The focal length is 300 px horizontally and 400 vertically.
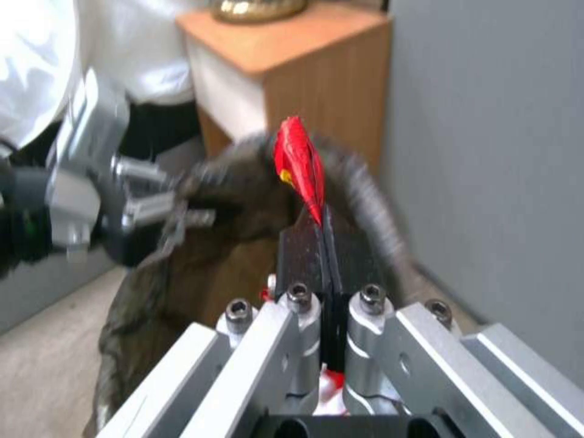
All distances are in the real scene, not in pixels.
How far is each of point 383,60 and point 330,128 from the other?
148 mm

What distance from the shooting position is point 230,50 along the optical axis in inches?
20.40

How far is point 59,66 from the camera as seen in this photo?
50.4 centimetres

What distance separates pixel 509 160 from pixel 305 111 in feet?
1.201

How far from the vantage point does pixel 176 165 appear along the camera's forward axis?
79.5cm

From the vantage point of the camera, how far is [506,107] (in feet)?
1.602

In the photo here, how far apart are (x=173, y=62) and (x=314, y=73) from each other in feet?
1.269

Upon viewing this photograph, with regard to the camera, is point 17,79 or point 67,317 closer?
point 17,79

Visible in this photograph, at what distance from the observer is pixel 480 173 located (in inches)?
22.66

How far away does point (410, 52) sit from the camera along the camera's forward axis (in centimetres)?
58.8

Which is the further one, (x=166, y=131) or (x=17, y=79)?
(x=166, y=131)

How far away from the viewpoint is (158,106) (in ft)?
2.313

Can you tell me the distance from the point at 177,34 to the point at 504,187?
71.7 centimetres

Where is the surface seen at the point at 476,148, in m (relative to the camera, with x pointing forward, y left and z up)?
(0.561, -0.347, 0.097)

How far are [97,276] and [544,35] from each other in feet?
3.137

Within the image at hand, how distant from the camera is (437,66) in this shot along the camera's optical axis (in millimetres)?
558

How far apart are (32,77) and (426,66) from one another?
70.6 centimetres

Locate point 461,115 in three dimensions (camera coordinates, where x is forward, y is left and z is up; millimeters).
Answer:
(558, -317, 144)

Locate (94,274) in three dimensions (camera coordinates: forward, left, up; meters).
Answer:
(0.735, 0.498, -0.108)

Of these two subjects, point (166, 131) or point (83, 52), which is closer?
point (83, 52)

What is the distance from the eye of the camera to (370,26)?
523 millimetres
